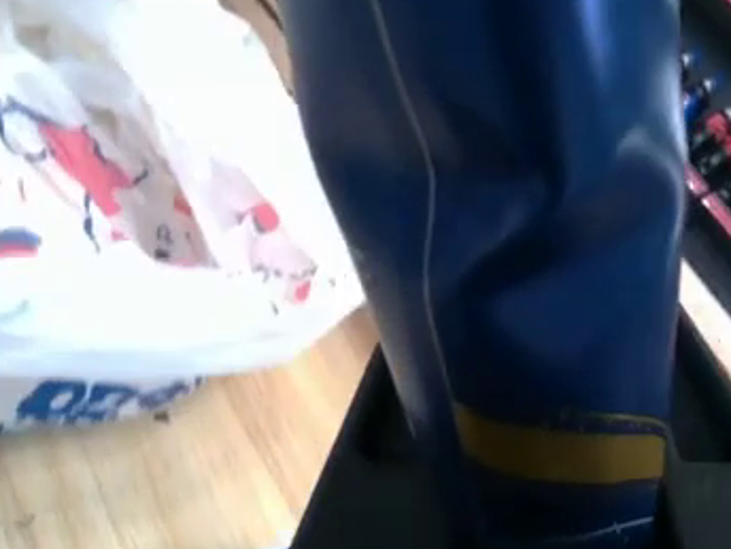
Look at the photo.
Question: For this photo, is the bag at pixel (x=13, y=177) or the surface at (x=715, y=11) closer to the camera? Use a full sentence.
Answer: Out of the bag at pixel (x=13, y=177) and the surface at (x=715, y=11), closest to the camera is the bag at pixel (x=13, y=177).

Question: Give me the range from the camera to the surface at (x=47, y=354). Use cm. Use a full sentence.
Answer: Along the camera's viewing axis, the surface at (x=47, y=354) is 17.8 centimeters out.

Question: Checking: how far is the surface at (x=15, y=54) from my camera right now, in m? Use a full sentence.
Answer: Measured from the camera, the surface at (x=15, y=54) is 0.338 meters away.

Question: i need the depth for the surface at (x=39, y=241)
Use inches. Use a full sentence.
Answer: Relative to the camera, the surface at (x=39, y=241) sits at a depth of 10.6 inches.

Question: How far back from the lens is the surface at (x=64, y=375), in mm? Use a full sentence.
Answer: The distance between the lens and the surface at (x=64, y=375) is 184 millimeters.

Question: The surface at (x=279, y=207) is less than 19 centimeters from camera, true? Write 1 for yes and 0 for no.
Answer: 0

